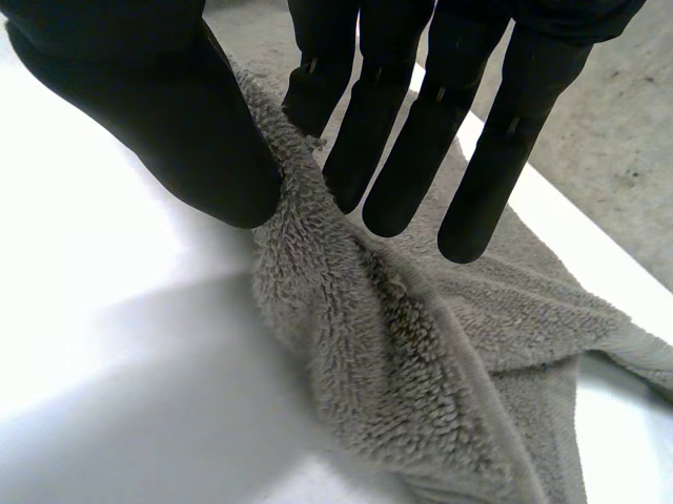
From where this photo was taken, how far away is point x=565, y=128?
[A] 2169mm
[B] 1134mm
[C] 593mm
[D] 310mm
[C] 593mm
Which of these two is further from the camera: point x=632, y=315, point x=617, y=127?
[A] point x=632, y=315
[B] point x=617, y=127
[B] point x=617, y=127
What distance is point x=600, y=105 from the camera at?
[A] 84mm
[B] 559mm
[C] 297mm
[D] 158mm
[B] 559mm
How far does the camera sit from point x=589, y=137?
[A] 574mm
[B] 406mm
[A] 574mm
